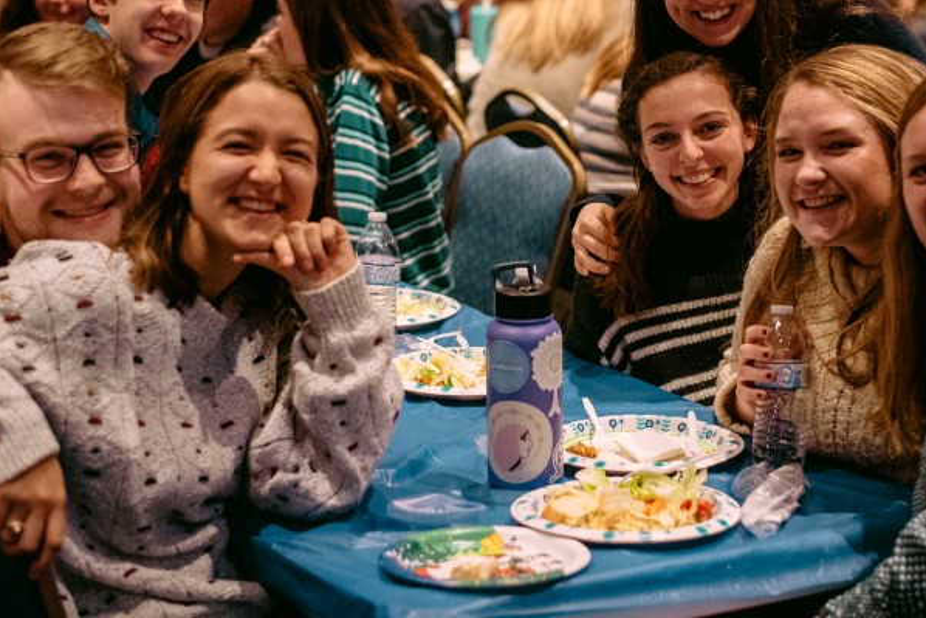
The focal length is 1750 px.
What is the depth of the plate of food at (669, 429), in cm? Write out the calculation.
Edge pixels: (562, 444), (745, 444)
True span ≈ 25.8 cm
Apparent span = 745 - 562 = 183 px
Distance = focal length · true span / apparent span = 1750 · 25.8 / 183 = 246.7 cm
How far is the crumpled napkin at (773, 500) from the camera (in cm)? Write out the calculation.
Edge pixels: (744, 527), (802, 469)
True span ≈ 10.6 cm
Apparent span = √((802 - 744)² + (527 - 469)²) = 82 px
Distance = focal length · true span / apparent span = 1750 · 10.6 / 82 = 226.2 cm
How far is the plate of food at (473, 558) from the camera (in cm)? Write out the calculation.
Edge pixels: (380, 558), (591, 558)
True span ≈ 24.7 cm
Apparent span = 591 - 380 = 211 px
Distance = focal length · true span / apparent span = 1750 · 24.7 / 211 = 204.9 cm
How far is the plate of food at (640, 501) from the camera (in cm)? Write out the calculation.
Edge pixels: (510, 505), (740, 505)
True span ≈ 28.7 cm
Apparent span = 740 - 510 = 230 px
Distance = focal length · true span / apparent span = 1750 · 28.7 / 230 = 218.4 cm
